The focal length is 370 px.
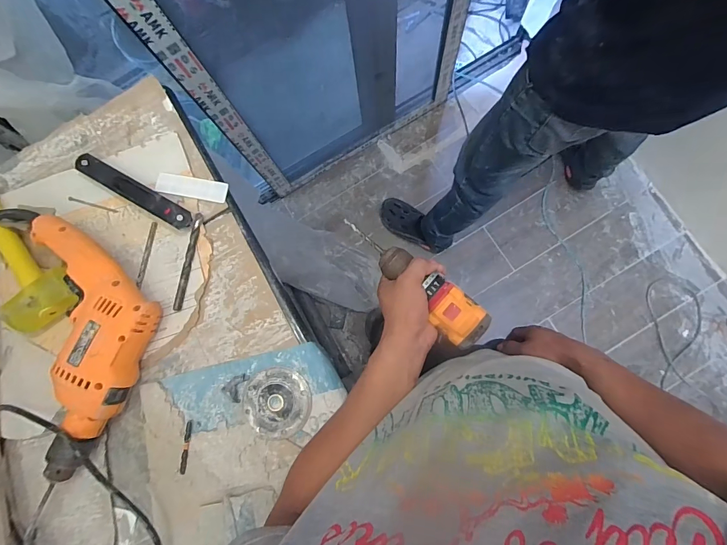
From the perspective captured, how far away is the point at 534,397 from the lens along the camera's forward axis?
12.91 inches

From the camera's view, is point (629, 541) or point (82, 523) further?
point (82, 523)

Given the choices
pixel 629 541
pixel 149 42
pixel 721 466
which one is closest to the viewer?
pixel 629 541

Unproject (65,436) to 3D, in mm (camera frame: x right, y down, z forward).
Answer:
(-332, 183, 412)

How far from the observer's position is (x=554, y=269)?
131.2cm

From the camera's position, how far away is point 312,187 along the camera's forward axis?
142.2 centimetres

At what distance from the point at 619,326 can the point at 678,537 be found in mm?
1308

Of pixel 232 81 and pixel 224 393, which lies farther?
pixel 232 81

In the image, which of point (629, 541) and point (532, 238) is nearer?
point (629, 541)

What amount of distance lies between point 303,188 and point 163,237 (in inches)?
37.89

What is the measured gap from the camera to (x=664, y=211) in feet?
4.332

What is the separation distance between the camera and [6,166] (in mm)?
525

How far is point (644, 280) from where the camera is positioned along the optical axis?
1.293 m

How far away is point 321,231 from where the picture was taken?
54.06 inches

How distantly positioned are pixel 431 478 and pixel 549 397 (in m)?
0.135

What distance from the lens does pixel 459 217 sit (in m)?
1.065

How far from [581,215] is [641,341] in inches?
18.86

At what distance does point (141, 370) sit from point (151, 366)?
0.012 meters

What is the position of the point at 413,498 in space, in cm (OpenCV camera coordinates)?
(3.4, 15.3, 25.1)

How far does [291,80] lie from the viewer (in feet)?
5.532

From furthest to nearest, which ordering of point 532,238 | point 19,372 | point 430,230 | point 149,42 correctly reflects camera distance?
point 532,238 → point 430,230 → point 149,42 → point 19,372

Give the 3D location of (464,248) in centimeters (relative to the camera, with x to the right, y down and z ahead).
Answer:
(37.5, -8.8, 137.1)

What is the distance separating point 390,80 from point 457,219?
500 mm
